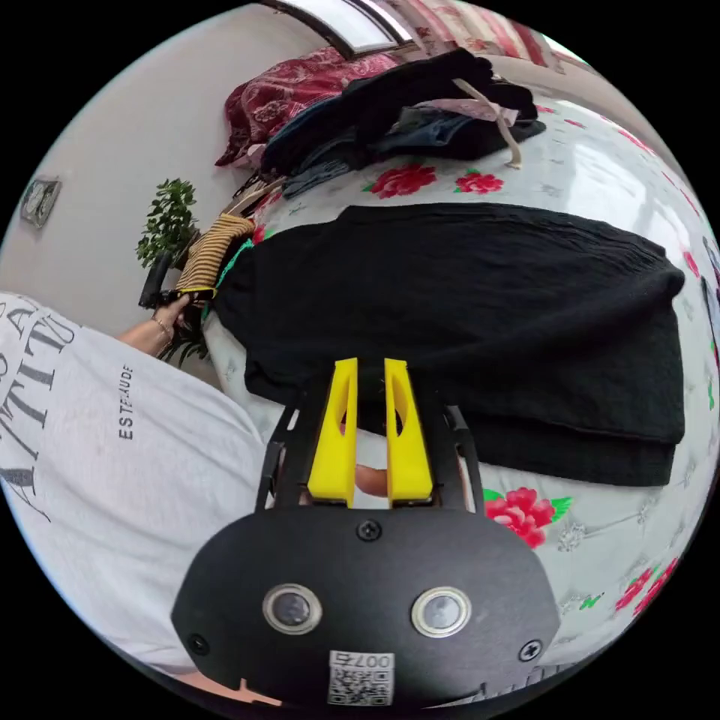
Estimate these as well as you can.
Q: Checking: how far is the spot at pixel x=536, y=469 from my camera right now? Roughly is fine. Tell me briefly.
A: Around 6 inches.
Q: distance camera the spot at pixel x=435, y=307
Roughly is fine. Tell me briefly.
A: Close to 9 inches.
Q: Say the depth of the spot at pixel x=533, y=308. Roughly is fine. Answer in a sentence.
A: The spot at pixel x=533, y=308 sits about 7 inches away.
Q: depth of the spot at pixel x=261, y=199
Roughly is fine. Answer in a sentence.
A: I'd say 31 inches.
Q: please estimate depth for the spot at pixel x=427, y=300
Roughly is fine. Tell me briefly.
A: 9 inches, roughly.
